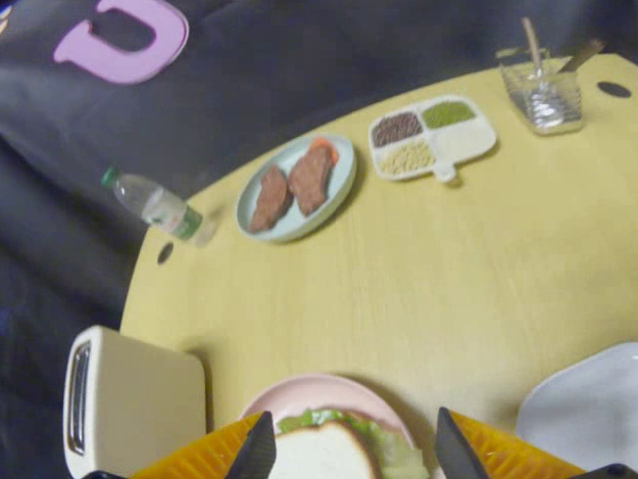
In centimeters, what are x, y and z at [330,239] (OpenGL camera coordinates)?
(1.4, 0.0, -41.6)

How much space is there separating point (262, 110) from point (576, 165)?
58.0 cm

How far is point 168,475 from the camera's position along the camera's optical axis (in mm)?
73

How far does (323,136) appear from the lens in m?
0.524

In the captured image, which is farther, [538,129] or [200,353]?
[200,353]

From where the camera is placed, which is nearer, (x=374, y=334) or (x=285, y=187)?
(x=374, y=334)

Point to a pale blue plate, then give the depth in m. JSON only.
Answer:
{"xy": [296, 187], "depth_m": 0.486}

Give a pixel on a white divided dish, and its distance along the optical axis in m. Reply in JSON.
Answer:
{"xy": [432, 138], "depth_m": 0.411}

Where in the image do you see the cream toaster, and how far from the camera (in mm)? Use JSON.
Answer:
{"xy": [133, 401], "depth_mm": 272}

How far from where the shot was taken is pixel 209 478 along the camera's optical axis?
0.075 meters

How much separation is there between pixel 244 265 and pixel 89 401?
0.990 feet

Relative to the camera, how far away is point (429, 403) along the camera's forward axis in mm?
242

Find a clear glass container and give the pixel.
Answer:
(542,93)

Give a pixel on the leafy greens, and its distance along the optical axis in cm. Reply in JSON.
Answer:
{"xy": [398, 463], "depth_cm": 20.3}

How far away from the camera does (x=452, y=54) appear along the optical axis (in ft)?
1.675

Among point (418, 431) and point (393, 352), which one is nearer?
point (418, 431)

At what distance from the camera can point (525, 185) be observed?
0.318 m

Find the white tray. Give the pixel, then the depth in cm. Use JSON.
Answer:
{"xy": [607, 406], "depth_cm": 14.8}

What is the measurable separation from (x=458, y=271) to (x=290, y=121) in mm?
535

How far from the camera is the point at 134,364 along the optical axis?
0.300 metres

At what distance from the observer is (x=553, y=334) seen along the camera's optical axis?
0.722 feet

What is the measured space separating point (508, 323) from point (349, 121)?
474 millimetres

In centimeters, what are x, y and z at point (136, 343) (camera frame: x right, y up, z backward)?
(-20.8, -12.1, -31.8)
